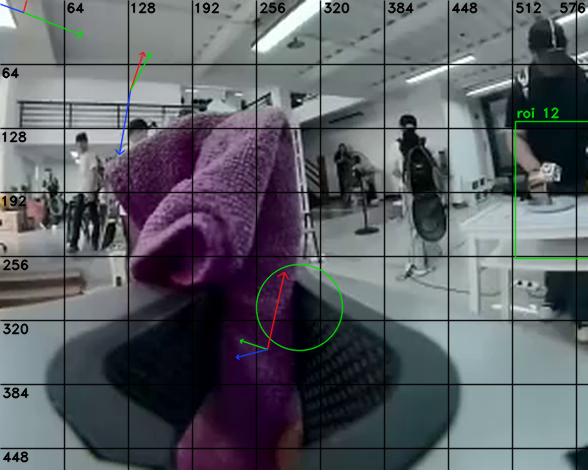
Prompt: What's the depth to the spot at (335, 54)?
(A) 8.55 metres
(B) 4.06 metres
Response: B

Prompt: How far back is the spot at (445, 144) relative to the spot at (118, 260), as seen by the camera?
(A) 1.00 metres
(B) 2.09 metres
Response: B

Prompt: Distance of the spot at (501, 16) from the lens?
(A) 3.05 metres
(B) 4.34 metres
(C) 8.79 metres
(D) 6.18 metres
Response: A

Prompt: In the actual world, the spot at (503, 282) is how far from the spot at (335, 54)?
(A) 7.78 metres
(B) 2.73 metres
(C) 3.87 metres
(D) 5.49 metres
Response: C

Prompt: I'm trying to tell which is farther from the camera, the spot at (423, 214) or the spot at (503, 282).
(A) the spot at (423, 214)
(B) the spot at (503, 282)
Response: A

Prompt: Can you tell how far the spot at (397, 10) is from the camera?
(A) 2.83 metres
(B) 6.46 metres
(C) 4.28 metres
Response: A

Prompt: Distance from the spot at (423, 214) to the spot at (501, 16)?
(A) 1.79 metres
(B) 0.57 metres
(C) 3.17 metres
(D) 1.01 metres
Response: C

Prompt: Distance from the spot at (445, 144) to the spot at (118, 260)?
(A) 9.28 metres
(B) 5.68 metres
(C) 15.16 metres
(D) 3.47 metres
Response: B

